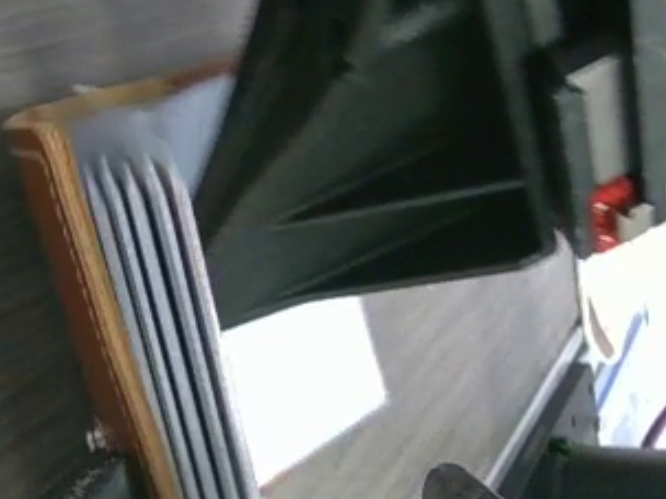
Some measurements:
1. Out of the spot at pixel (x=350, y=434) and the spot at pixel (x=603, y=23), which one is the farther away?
It's the spot at pixel (x=350, y=434).
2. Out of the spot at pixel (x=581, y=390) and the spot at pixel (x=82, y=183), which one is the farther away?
It's the spot at pixel (x=581, y=390).
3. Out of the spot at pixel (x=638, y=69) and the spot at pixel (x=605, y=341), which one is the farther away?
It's the spot at pixel (x=605, y=341).
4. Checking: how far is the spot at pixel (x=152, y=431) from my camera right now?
149mm or so.
